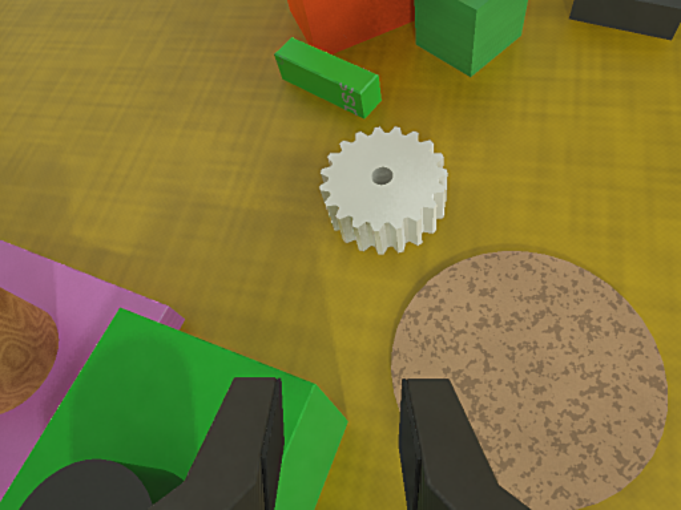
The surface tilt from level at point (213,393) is 0°.
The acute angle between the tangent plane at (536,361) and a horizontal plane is 0°.
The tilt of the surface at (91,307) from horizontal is 0°.
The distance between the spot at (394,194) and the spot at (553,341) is 0.08m.
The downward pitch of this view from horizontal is 61°.
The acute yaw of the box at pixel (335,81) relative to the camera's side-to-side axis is 38°.
